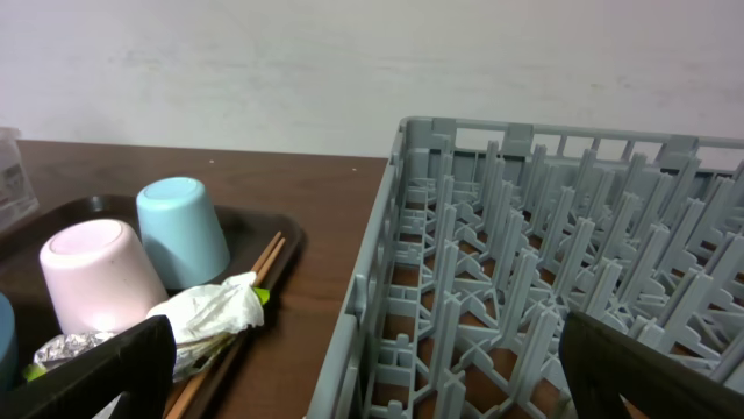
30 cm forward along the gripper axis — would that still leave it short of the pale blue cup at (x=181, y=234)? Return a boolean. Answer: false
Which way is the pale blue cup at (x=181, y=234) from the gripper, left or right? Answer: left
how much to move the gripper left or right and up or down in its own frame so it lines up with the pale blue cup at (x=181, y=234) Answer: left 16.0 cm; down 8.2 cm
